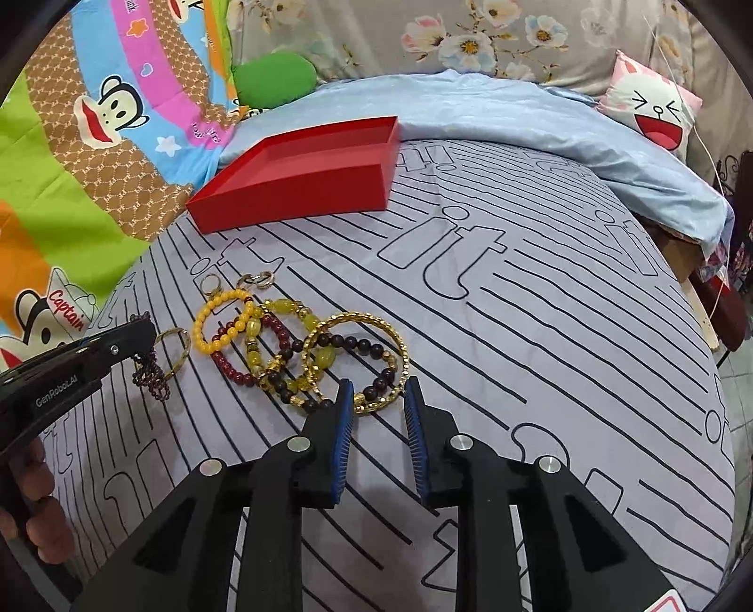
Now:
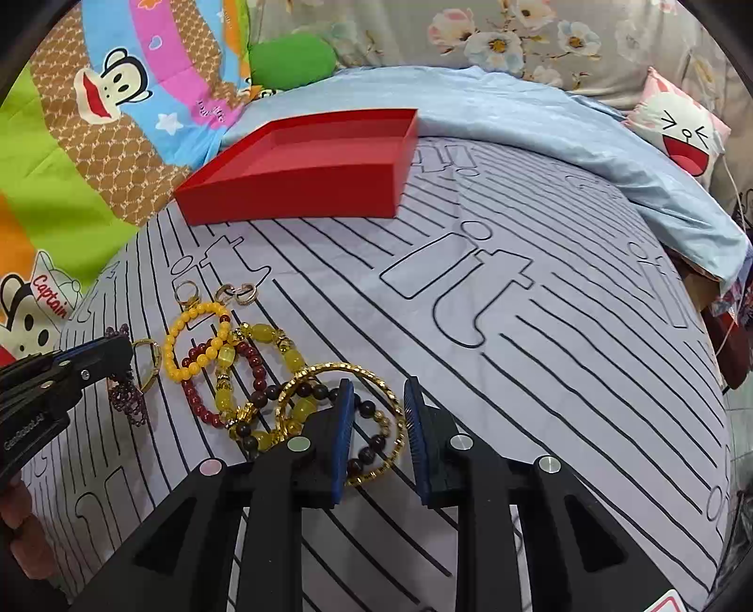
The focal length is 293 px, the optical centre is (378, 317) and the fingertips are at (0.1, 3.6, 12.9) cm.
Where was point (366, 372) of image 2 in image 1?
[374, 319]
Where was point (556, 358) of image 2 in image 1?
[532, 302]
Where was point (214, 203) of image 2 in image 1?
[225, 211]
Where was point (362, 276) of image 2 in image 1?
[363, 256]
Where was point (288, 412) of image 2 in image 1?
[311, 362]
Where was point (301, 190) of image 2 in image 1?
[303, 193]
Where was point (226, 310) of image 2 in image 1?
[248, 293]
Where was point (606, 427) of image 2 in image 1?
[584, 353]
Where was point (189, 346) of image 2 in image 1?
[217, 327]
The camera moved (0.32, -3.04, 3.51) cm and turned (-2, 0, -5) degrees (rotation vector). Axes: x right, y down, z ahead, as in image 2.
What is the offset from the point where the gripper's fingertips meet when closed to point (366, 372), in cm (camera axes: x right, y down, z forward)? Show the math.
Match in image 1: (374, 319)
Lens distortion: small
Corrected for the turn = (374, 319) rotated by (2, 0, 5) degrees = (374, 308)
Disparity in y = 308 - 372 = -64 px
Pixels from centre = 308 - 317 = -9 px
Depth = (focal length · move down - pixels from centre · move ahead) / disparity = (293 · (-3.04) - (-9) · 3.51) / (-64) = (-890.72 - (-31.59)) / (-64) = -859.13 / (-64) = 13.4 cm
Right of the camera = (x - centre x) · depth / focal length = (366 - 378) · 13.4 / 293 = -0.5 cm
Down from the camera = (y - centre y) · depth / focal length = (372 - 317) · 13.4 / 293 = 2.5 cm
From the fingertips = (right, down, depth) - fingertips = (-0.5, 2.5, 13.4) - (0.1, 3.6, 12.9) = (-0.6, -1.1, 0.5) cm
Would closing now pinch that exact spot? maybe
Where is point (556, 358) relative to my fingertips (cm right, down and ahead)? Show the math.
Match in image 1: (532, 302)
Lens distortion: too large to triangulate
Estimated depth ≈ 14.4 cm
Right of the camera ≈ 10.3 cm
Down from the camera ≈ 2.4 cm
From the fingertips = (right, down, depth) - fingertips = (10.3, 2.4, 14.4) - (0.1, 3.6, 12.9) = (10.2, -1.2, 1.5) cm
Would closing now pinch that exact spot? no
